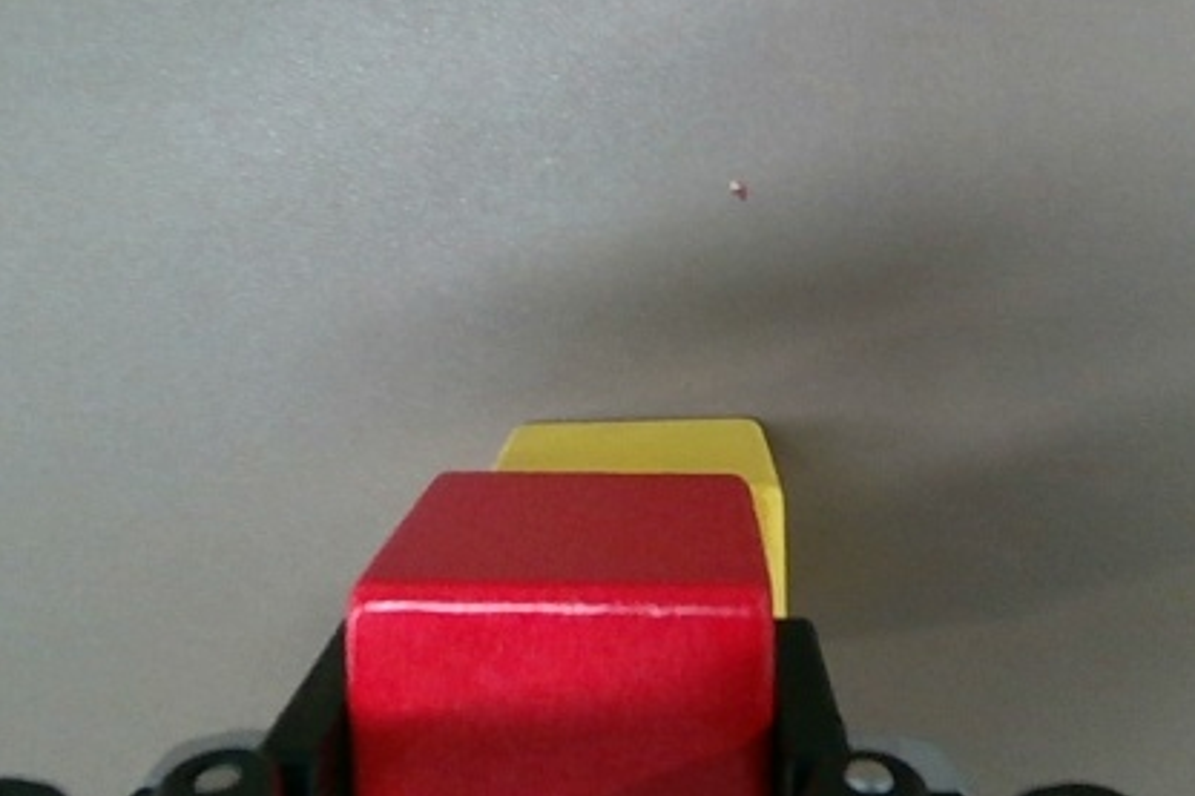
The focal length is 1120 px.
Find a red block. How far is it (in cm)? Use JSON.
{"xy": [561, 633], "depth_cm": 12.3}
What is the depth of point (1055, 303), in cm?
21.7
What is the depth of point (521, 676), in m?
0.123
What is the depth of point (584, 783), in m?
0.124
